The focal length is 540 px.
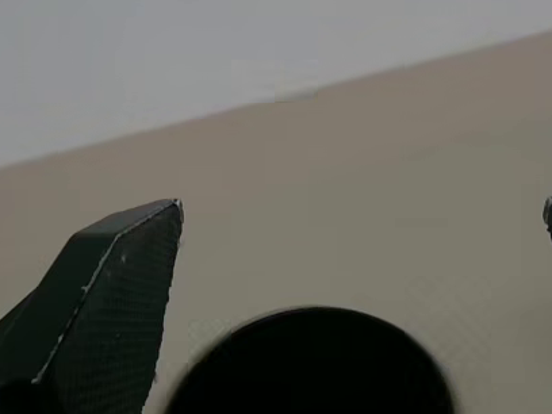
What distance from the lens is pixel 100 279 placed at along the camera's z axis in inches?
2.77

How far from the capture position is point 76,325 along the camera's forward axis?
6.5cm

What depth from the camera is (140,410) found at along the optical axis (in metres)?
0.084

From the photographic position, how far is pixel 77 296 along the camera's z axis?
6.7 cm

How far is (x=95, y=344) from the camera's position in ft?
0.225

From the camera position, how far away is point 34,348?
2.44 inches

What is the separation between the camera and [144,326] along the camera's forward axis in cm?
8.6

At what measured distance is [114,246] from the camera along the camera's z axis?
0.075 metres
